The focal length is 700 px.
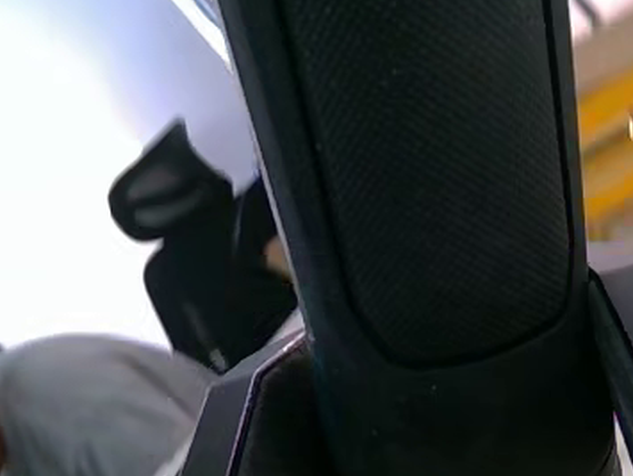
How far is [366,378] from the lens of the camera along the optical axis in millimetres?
70

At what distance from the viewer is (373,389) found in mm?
71

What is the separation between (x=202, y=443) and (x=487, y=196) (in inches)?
1.50

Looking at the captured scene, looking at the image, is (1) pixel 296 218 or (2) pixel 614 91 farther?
(2) pixel 614 91

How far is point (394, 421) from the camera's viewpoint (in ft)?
0.235

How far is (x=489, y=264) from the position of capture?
6.5 cm

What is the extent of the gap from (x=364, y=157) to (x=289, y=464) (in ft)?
0.113

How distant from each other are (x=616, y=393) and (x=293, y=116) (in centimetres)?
4.1

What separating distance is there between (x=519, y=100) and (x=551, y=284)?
19 mm

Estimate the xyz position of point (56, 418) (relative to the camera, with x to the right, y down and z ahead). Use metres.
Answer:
(-0.335, 0.233, 0.939)

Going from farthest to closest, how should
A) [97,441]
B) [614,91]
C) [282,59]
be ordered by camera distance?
1. [97,441]
2. [614,91]
3. [282,59]

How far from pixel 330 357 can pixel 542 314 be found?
22 mm

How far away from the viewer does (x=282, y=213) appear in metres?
0.067

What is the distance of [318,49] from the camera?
0.193 ft

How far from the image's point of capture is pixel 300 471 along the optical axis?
0.249 feet

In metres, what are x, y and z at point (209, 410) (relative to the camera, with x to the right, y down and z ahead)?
(-0.012, 0.019, 0.078)

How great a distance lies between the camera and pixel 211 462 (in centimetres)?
6.9

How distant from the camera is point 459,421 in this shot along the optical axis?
0.070 meters

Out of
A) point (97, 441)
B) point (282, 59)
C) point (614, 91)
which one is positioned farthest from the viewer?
point (97, 441)

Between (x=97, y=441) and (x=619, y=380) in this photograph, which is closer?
(x=619, y=380)

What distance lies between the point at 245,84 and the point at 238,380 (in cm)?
3.4

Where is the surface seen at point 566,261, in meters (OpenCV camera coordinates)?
(0.025, 0.002, 0.067)
